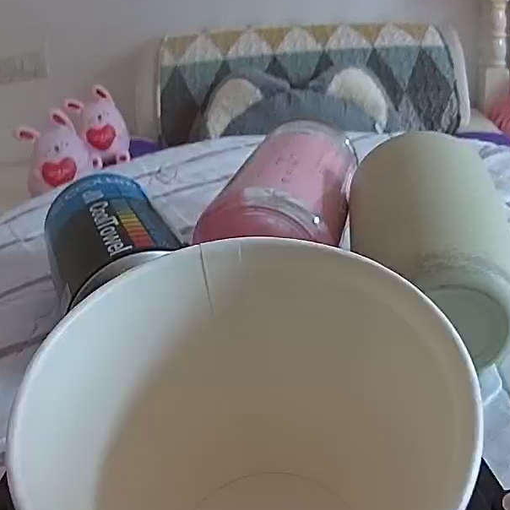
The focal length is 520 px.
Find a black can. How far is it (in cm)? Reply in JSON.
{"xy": [103, 227], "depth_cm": 20.3}
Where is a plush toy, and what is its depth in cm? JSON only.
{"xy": [61, 154], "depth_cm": 77.6}
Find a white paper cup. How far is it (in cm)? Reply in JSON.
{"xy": [244, 441], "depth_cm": 11.9}
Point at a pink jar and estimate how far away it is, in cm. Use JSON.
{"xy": [290, 189], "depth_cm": 22.6}
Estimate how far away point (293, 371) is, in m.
0.110
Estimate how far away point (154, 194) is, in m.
0.401
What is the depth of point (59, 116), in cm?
77.9
